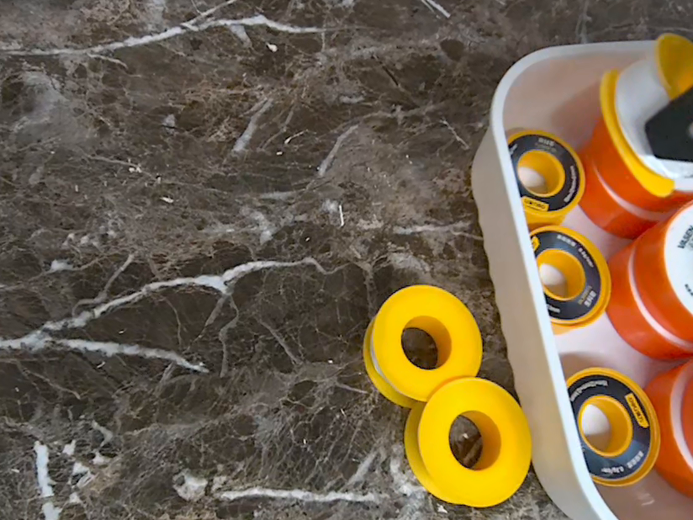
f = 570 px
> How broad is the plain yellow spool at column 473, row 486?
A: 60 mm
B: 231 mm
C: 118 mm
A
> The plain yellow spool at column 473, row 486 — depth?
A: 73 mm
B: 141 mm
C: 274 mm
C
